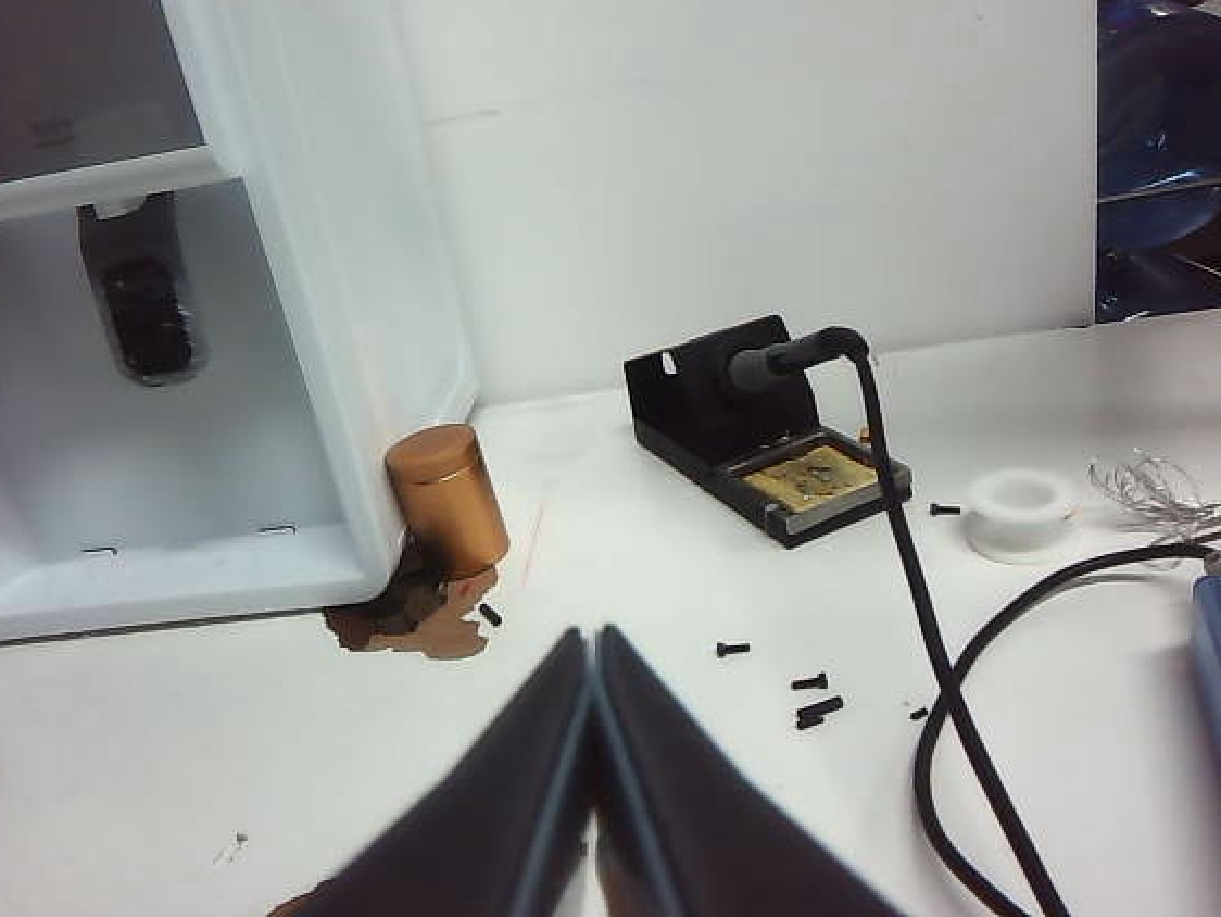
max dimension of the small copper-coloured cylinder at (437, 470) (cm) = 7.5
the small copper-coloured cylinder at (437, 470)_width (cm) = 4.5
